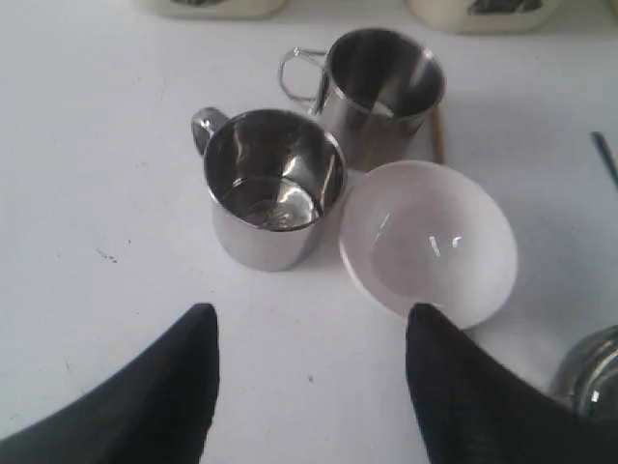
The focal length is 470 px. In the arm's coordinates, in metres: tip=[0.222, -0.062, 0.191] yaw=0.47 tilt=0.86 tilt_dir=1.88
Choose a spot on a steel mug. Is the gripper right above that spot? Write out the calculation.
Steel mug: at (273, 166)
Spot straight below the gripper: (252, 410)
Error right in the picture ≈ 0.006 m
Error up in the picture ≈ 0.157 m
Picture right, in the arm's axes = (cos(yaw), sin(yaw)) = (cos(0.47), sin(0.47)) = (0.892, 0.453)
Picture up, in the arm's axes = (-sin(yaw), cos(yaw)) = (-0.453, 0.892)
Move = error right × picture right + error up × picture up = 0.006 × (0.892, 0.453) + 0.157 × (-0.453, 0.892) = (-0.066, 0.143) m
New position = tip + move = (0.222, -0.062) + (-0.066, 0.143) = (0.156, 0.081) m
Distance to move = √((-0.066)² + 0.143²) = 0.157 m
Lined up (within 0.02 m)? 0.157 ≥ 0.02, so no
